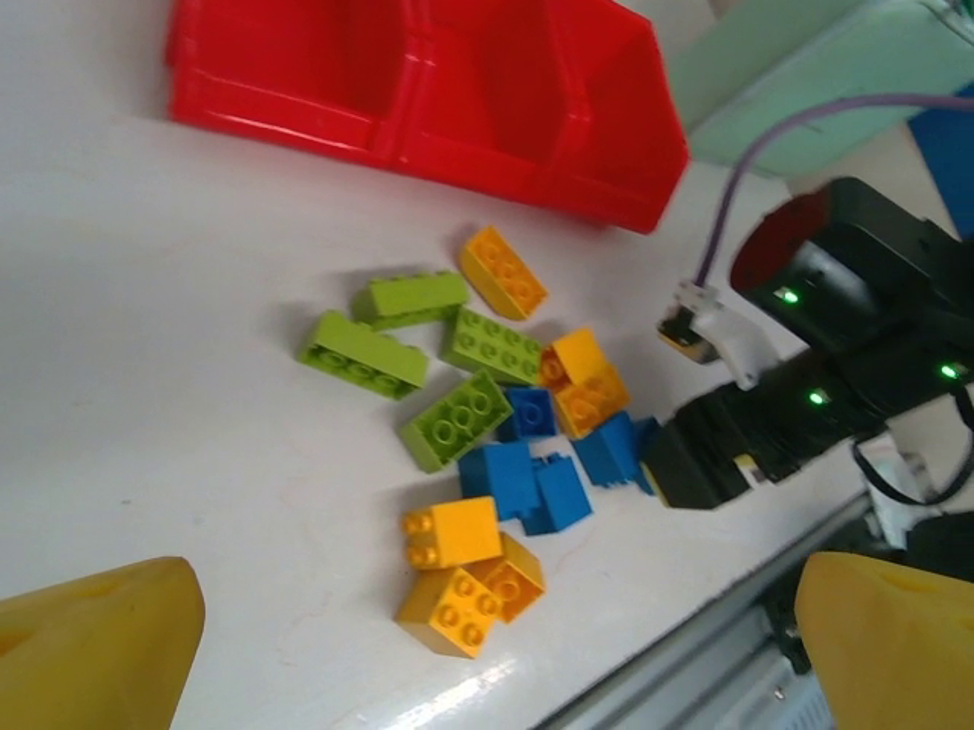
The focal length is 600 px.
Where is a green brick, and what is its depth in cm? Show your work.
Pixel: (448, 429)
Edge pixels: (440, 401), (473, 446)
Span in pixels = sqrt((473 - 440)^2 + (446 - 401)^2) = 56 px
True span: about 3.3 cm
Depth = focal length * true span / span in pixels = 600 * 3.3 / 56 = 35.4 cm
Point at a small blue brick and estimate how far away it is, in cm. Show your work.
Pixel: (495, 470)
Edge pixels: (490, 444), (505, 519)
Span in pixels = sqrt((505 - 490)^2 + (519 - 444)^2) = 76 px
True span: about 4.2 cm
Depth = focal length * true span / span in pixels = 600 * 4.2 / 76 = 33.2 cm
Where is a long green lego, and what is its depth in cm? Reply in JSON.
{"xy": [478, 342], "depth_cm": 36.7}
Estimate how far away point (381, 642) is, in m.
0.30
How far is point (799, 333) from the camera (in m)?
0.30
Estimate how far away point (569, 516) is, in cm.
35.3
